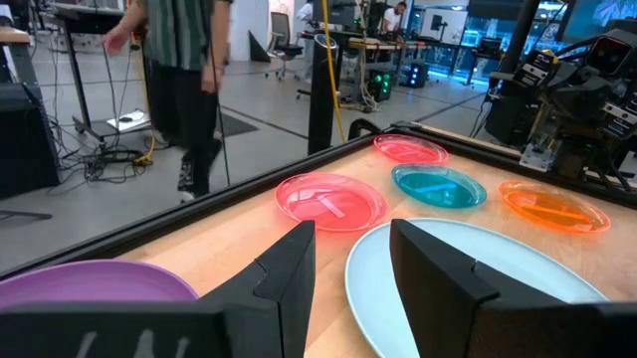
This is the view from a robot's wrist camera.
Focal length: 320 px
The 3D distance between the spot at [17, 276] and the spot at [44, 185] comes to 2.37 m.
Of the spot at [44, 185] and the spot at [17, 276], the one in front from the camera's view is the spot at [17, 276].
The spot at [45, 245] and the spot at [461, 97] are 5.96 m apart.
